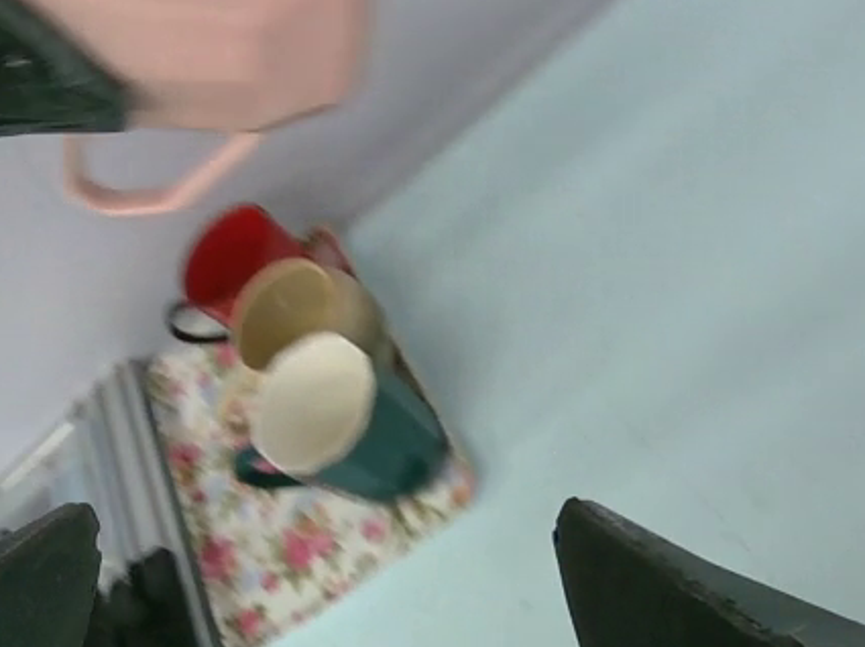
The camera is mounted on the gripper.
(1) Suppose the photo fades out column by column, beginning on the right. Is the floral tray near (279, 554) gone before the middle of the picture?
Solution: no
(2) If this image were displayed mirrored, would the part of the floral tray near (279, 554) show up on the left or right half?
Solution: right
